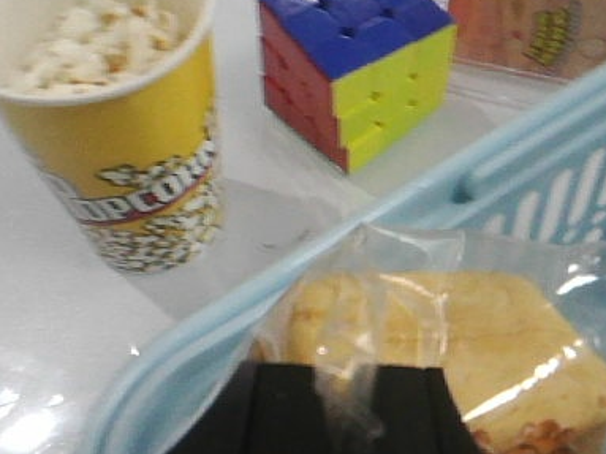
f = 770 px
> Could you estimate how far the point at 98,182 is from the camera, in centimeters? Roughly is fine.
Maybe 39 centimeters.
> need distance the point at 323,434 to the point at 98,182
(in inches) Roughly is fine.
My estimate is 12 inches.
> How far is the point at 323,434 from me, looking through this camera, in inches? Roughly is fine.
The camera is 4 inches from the point at 323,434.
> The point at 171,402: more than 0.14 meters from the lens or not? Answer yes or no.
yes
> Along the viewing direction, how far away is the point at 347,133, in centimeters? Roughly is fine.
Depth: 48 centimeters.
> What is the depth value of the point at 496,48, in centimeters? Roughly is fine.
Depth: 53 centimeters.
